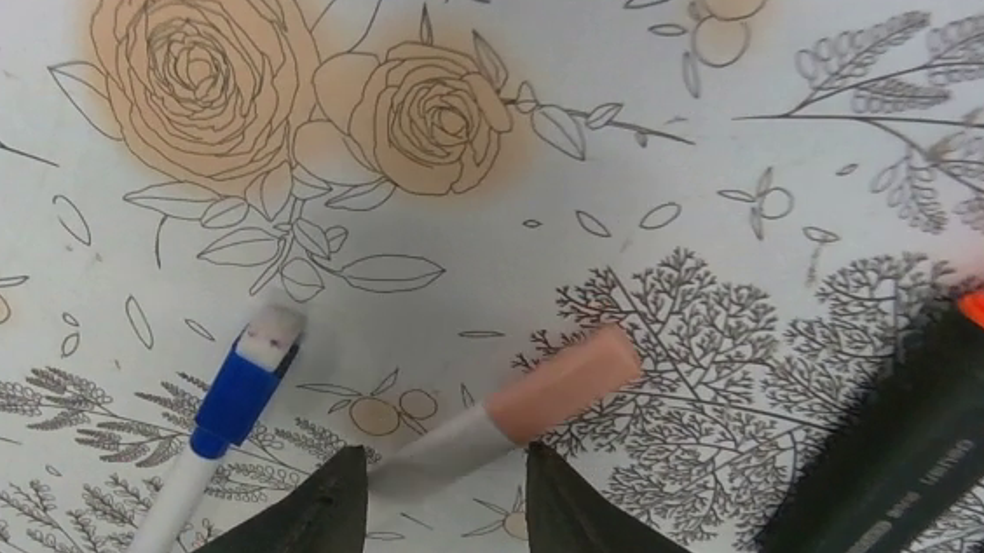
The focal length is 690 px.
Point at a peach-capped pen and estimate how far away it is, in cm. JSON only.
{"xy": [597, 365], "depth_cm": 13.6}
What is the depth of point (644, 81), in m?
0.11
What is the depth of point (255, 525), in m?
0.10
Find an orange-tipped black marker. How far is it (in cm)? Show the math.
Location: (930, 433)
Endpoints: (863, 410), (960, 498)
Apparent span = √((960 − 863)² + (498 − 410)²) = 131 px
True span ≈ 2.5 cm
Depth = focal length × true span ÷ apparent span = 690 × 2.5 ÷ 131 = 13.2 cm
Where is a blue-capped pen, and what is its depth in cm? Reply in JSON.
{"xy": [260, 356], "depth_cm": 13.6}
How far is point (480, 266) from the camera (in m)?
0.13
